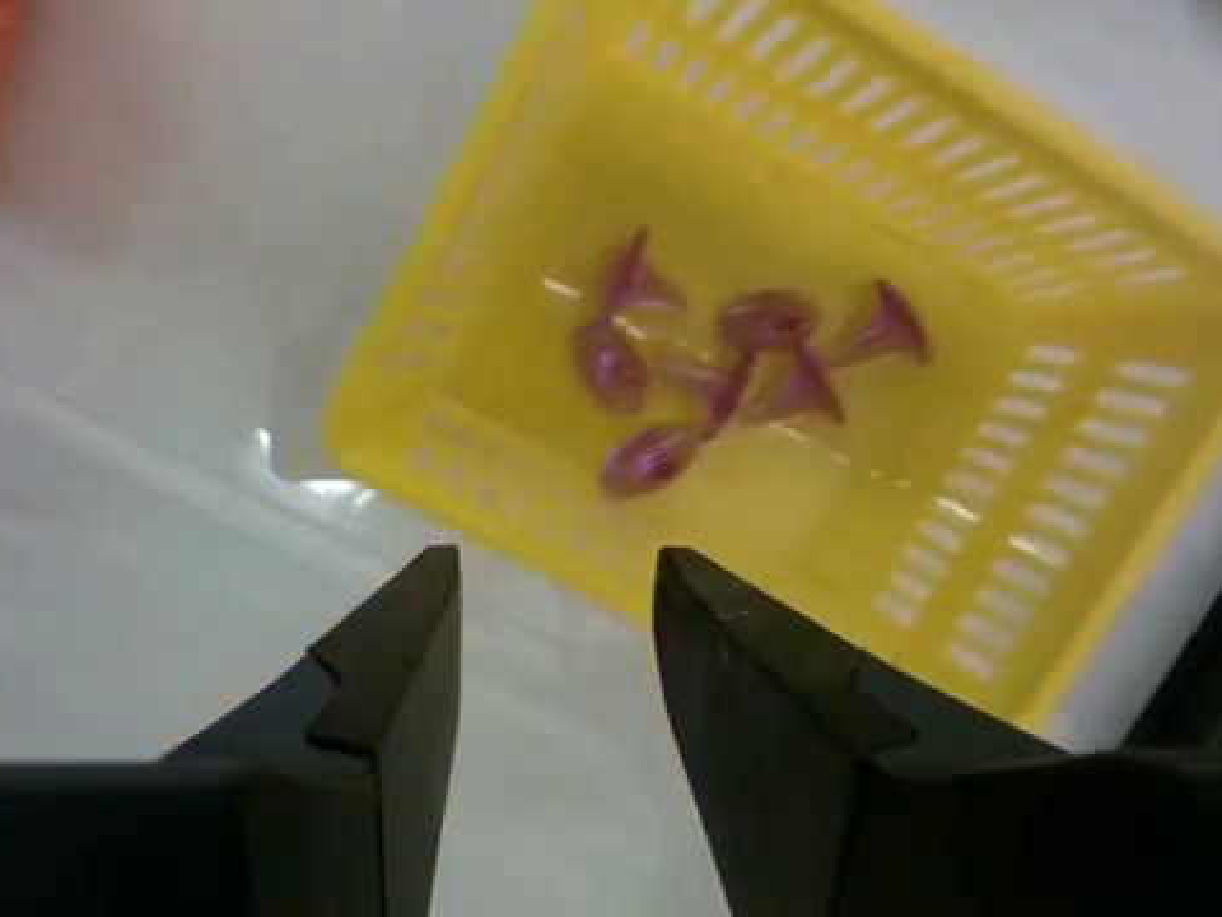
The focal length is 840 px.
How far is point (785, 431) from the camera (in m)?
0.206
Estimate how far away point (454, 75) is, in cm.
19.0
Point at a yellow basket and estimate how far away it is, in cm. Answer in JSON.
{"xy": [451, 383], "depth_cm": 19.9}
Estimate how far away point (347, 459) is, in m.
0.145
